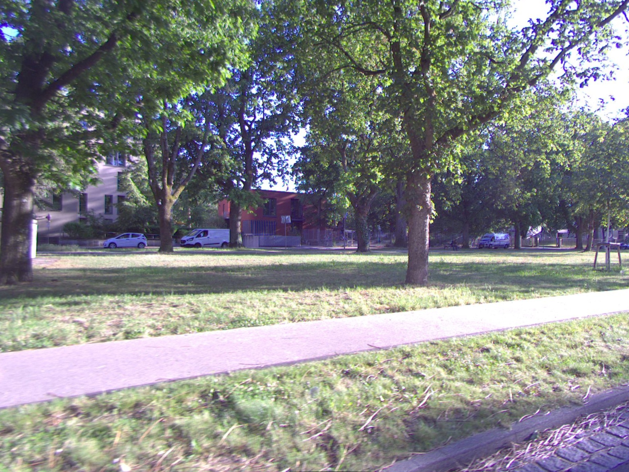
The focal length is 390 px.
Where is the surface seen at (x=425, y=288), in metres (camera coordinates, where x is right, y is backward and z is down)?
(2.59, -8.87, 1.17)

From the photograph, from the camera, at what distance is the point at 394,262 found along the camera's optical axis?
16954 mm

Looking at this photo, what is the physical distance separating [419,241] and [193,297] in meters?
5.70

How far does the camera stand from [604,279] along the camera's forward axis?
1215cm

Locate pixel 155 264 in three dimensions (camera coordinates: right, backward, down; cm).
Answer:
(-538, -1345, 95)

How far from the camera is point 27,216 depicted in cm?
860

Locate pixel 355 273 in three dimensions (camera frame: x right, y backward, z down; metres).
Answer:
(1.37, -12.55, 1.17)

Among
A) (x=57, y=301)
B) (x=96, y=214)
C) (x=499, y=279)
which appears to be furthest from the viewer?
(x=96, y=214)

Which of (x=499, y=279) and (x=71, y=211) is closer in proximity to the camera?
(x=499, y=279)

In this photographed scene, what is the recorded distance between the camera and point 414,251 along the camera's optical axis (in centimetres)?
990

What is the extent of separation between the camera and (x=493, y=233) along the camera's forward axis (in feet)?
201

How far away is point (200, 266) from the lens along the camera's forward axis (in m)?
13.2

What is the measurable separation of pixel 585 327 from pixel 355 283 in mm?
4709

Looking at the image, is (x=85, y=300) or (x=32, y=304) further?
(x=85, y=300)

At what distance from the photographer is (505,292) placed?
29.7ft

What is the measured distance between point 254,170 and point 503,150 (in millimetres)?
25164

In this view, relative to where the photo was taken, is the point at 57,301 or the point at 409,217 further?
the point at 409,217

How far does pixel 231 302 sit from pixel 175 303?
0.92 m

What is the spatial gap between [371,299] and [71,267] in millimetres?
9369

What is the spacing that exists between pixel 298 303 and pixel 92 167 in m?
6.19

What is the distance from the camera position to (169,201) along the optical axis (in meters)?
22.3

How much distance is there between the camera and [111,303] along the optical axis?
6.45 metres

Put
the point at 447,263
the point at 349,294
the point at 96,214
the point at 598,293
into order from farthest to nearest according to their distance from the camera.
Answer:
the point at 96,214 > the point at 447,263 > the point at 598,293 > the point at 349,294
